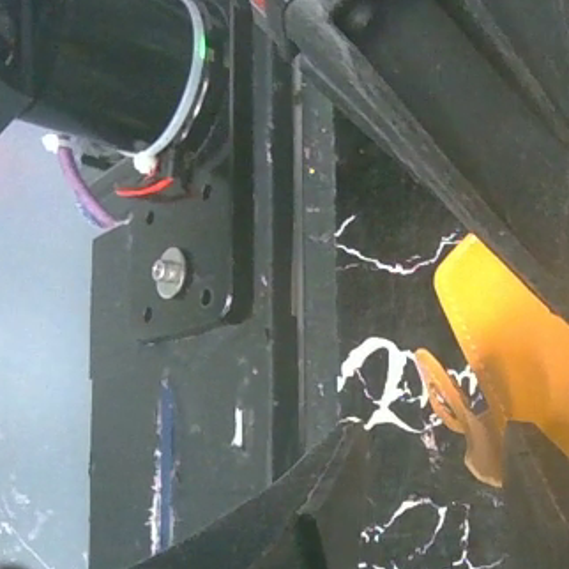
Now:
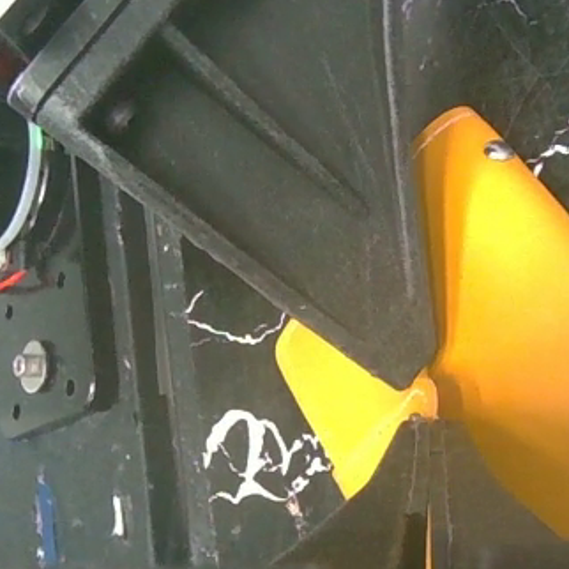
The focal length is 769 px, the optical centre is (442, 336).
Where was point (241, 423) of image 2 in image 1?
[381, 351]
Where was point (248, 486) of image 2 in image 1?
[382, 414]
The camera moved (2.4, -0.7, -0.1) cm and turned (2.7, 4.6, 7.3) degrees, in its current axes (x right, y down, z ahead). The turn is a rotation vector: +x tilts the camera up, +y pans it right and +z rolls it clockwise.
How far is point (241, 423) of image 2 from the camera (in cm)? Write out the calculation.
Same point in image 1: (381, 351)
Lens distortion: small
Corrected for the turn = (381, 351) rotated by (-2.7, -4.6, -7.3) degrees = (323, 399)
Disparity in x = 323 - 241 = 82 px
Pixels from centre = 323 - 442 = -119 px
Depth = (focal length * move right - pixels from centre * move ahead) / disparity = (769 * 2.4 - (-119) * (-0.1)) / 82 = (1845.6 - 11.9) / 82 = 1833.7 / 82 = 22.4 cm
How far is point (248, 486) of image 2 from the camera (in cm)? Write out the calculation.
Same point in image 1: (382, 414)
Lens distortion: small
Corrected for the turn = (382, 414) rotated by (-2.7, -4.6, -7.3) degrees = (332, 463)
Disparity in x = 332 - 248 = 84 px
Pixels from centre = 332 - 442 = -110 px
Depth = (focal length * move right - pixels from centre * move ahead) / disparity = (769 * 2.4 - (-110) * (-0.1)) / 84 = (1845.6 - 11) / 84 = 1834.6 / 84 = 21.8 cm
